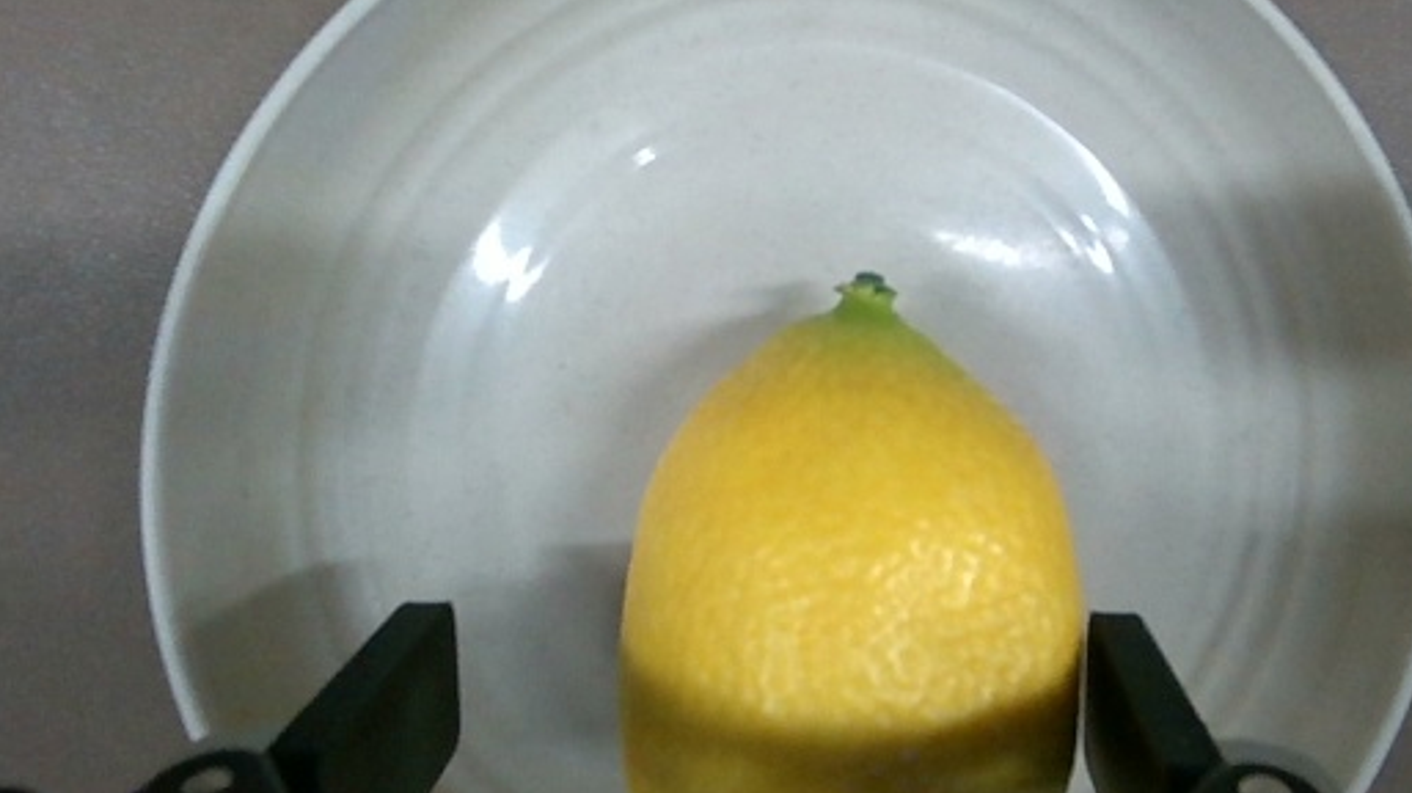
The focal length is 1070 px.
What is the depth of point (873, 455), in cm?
13.0
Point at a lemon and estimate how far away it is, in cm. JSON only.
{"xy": [851, 604], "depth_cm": 12.2}
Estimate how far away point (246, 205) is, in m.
0.15
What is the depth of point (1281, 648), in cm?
17.9
